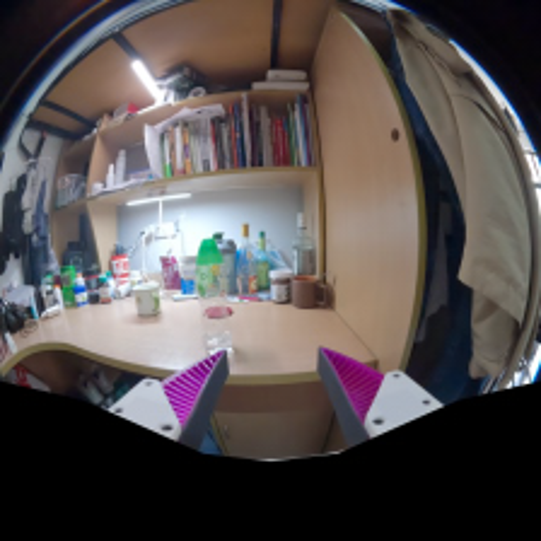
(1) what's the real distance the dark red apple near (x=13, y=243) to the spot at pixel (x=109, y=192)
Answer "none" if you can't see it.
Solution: none
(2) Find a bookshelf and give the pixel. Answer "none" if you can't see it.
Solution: (x=230, y=141)
